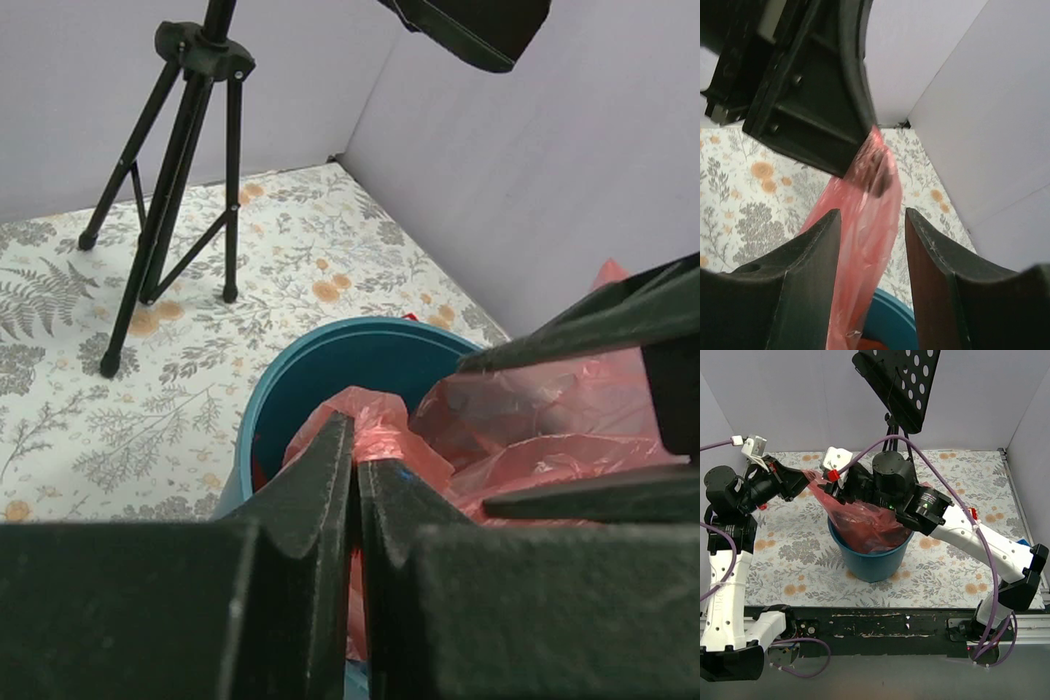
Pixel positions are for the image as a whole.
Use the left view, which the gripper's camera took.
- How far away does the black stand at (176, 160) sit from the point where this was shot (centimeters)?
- The range from the camera to the black stand at (176, 160) is 46.7 cm.
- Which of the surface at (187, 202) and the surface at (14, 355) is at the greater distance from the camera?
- When the surface at (187, 202) and the surface at (14, 355) are compared by camera distance, the farther is the surface at (187, 202).
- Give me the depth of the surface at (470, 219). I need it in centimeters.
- The picture puts the surface at (470, 219) at a depth of 94.1 cm.
